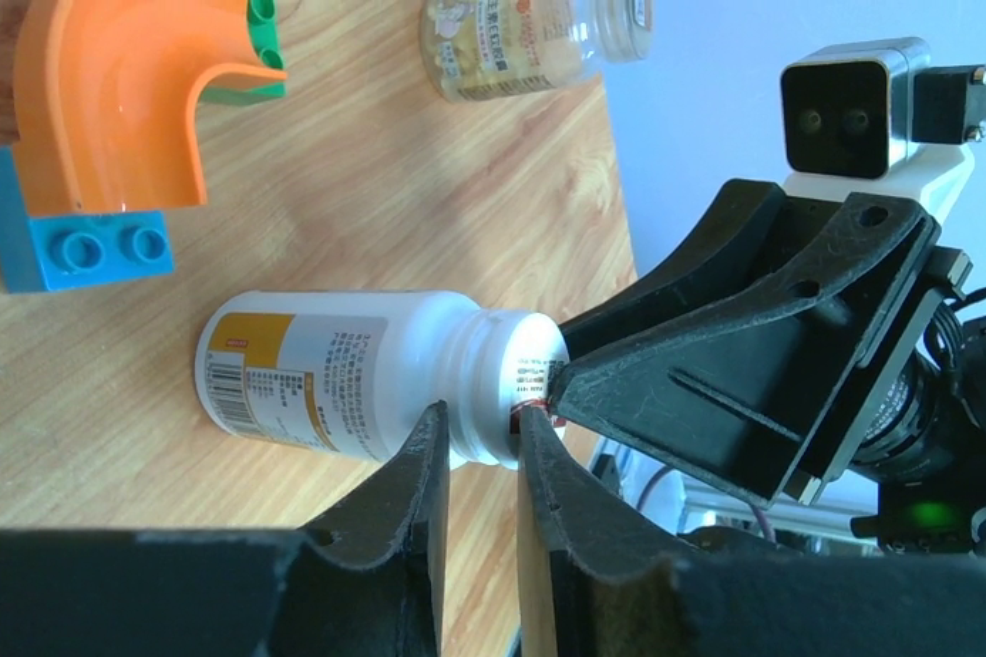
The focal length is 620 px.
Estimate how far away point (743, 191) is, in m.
0.219
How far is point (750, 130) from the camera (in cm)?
51.4
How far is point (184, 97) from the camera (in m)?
0.142
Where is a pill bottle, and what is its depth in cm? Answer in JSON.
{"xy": [326, 366], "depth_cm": 16.1}
